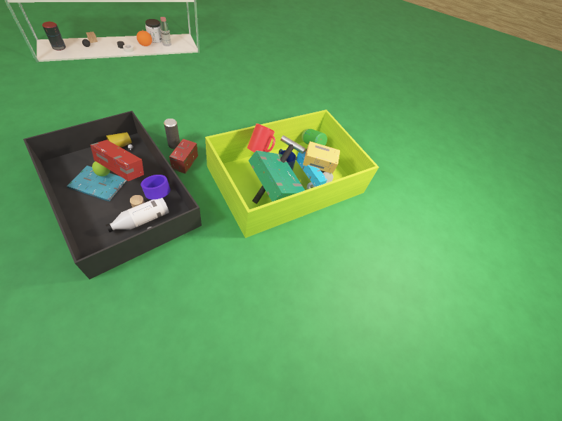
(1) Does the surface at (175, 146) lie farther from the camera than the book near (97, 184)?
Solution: Yes
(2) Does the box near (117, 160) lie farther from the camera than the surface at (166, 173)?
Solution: No
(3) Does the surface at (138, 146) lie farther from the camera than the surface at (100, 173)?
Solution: Yes
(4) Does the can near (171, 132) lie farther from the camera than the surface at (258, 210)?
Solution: Yes
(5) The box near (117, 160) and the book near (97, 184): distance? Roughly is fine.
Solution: Approx. 0.2 meters
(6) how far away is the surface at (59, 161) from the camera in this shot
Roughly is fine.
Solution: Approx. 1.2 meters
